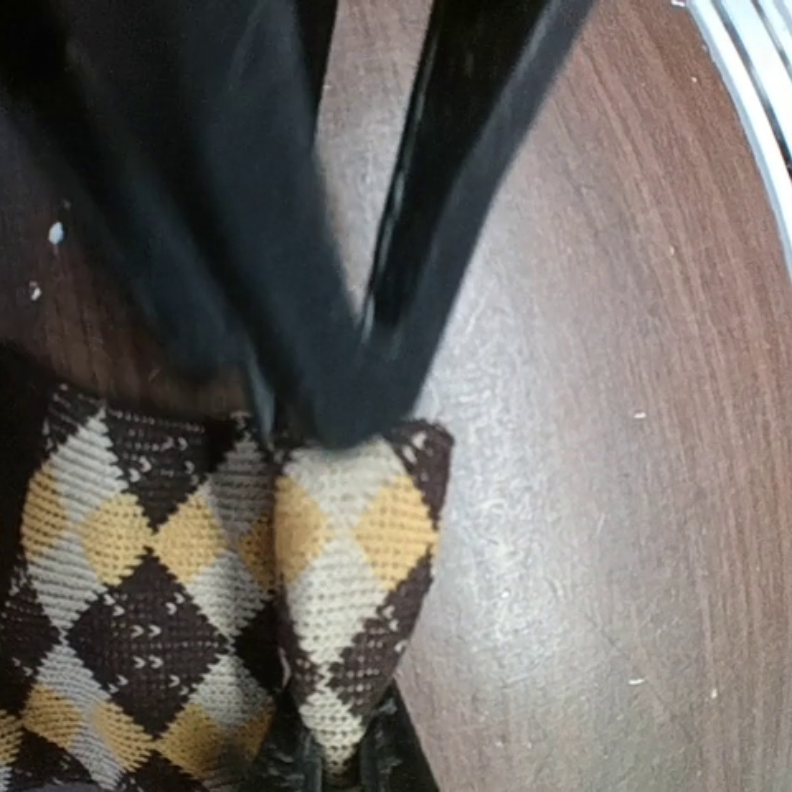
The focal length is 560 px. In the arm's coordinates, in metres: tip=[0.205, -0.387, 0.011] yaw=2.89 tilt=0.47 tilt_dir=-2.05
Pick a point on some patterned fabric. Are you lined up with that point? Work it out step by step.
Patterned fabric: at (53, 586)
Where the gripper would land: (340, 701)
Gap right in the picture: about -0.053 m
Gap up in the picture: about 0.021 m
Picture right, in the arm's axes = (cos(yaw), sin(yaw)) = (cos(2.89), sin(2.89)) = (-0.969, 0.249)
Picture up, in the arm's axes = (-sin(yaw), cos(yaw)) = (-0.249, -0.969)
Move = gap right * picture right + gap up * picture up = -0.053 * (-0.969, 0.249) + 0.021 * (-0.249, -0.969) = (0.046, -0.034) m
Target = tip + move = (0.205, -0.387) + (0.046, -0.034) = (0.251, -0.421) m
Length of the move = sqrt(0.046^2 + (-0.034)^2) = 0.057 m
Lined up (within 0.02 m)? 0.057 >= 0.02, so no
